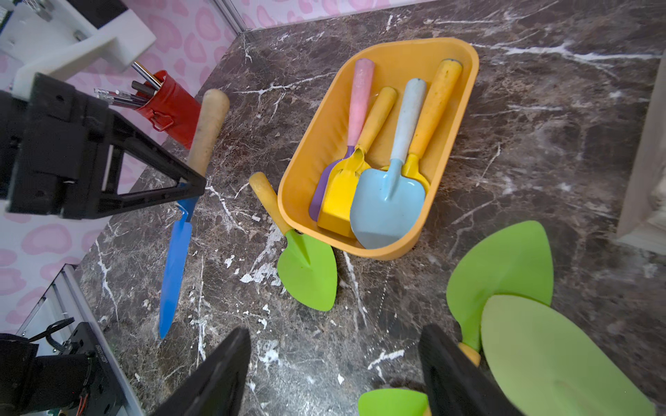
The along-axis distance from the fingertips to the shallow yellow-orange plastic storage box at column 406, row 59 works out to 27.8 cm.
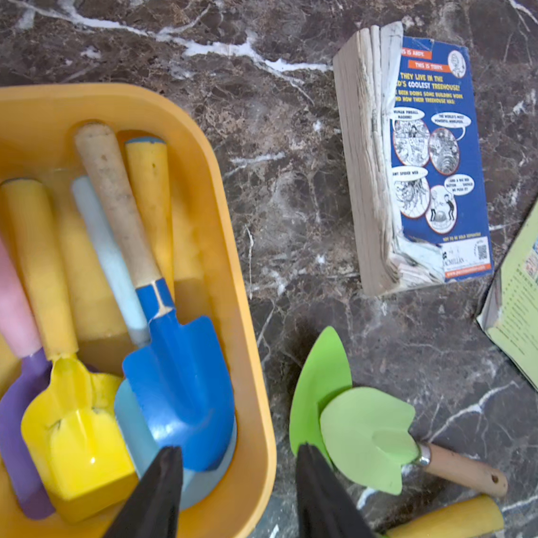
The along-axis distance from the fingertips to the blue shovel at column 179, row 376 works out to 8.8 cm.
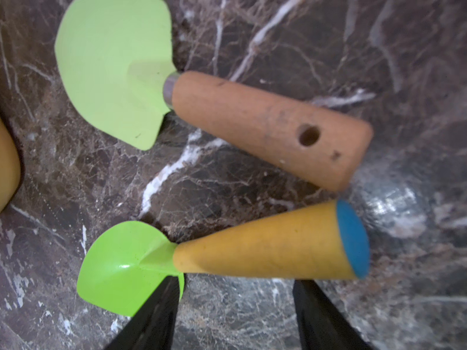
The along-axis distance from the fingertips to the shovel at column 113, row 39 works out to 6.8 cm.
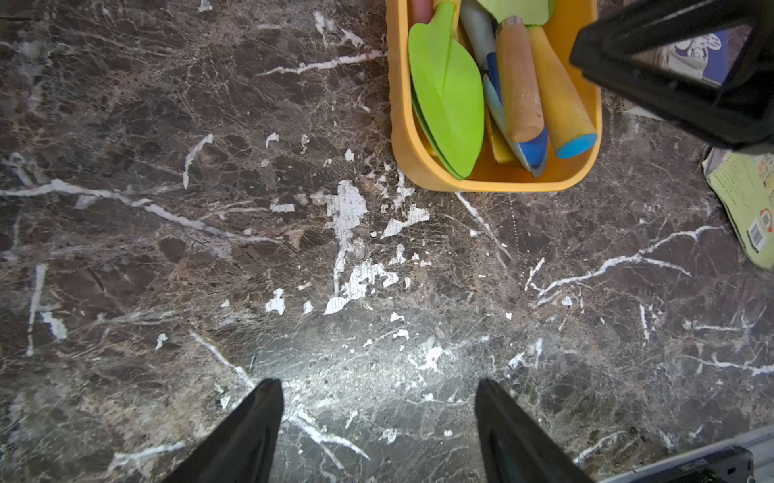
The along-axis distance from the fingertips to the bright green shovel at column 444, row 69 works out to 15.8 cm.
